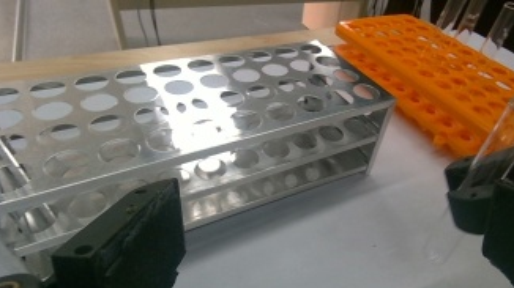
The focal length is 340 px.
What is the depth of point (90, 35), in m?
1.818
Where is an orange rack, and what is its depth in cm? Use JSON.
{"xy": [451, 87], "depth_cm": 31.8}
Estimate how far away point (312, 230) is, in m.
0.245
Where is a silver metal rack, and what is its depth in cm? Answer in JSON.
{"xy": [254, 123], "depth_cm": 20.2}
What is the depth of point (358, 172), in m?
0.291
